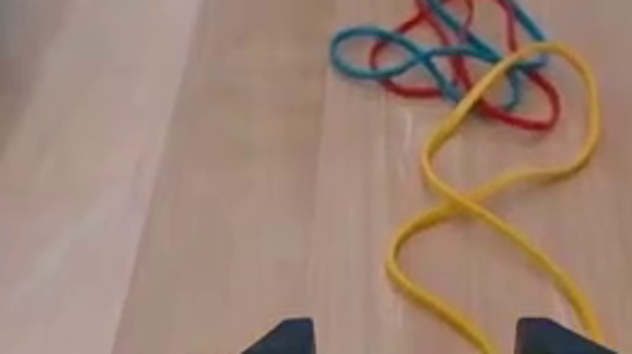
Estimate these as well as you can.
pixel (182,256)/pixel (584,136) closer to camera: pixel (182,256)
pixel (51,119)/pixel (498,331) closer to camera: pixel (498,331)
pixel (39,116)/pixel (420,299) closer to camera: pixel (420,299)
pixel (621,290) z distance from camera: 22 centimetres
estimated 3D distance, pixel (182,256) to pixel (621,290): 13 centimetres
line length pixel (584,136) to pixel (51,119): 17 centimetres
